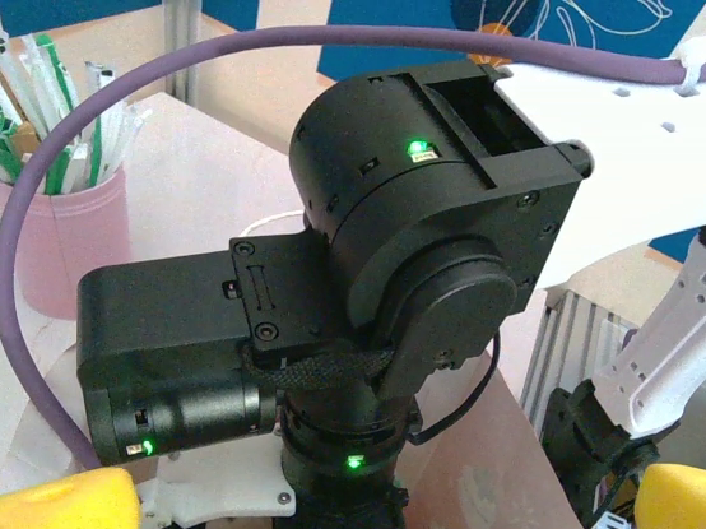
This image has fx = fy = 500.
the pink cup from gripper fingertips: 43.6 cm
